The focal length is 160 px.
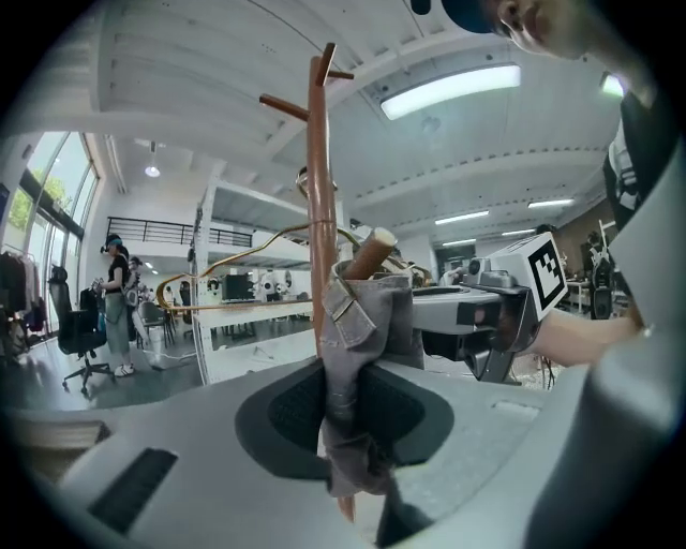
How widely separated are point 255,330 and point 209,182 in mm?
2820

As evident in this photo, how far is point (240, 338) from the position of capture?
2.521 m

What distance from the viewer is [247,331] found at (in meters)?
2.765

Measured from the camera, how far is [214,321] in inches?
26.11

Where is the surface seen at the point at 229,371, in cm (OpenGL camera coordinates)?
(-63.4, -54.9, -71.8)

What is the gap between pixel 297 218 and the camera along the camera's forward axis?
1463mm

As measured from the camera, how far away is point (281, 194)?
2407mm

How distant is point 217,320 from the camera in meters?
0.680

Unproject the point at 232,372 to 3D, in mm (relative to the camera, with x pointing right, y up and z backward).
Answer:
(-619, -552, -717)

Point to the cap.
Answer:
[359, 354]

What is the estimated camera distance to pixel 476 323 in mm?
98

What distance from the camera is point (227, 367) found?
746 millimetres
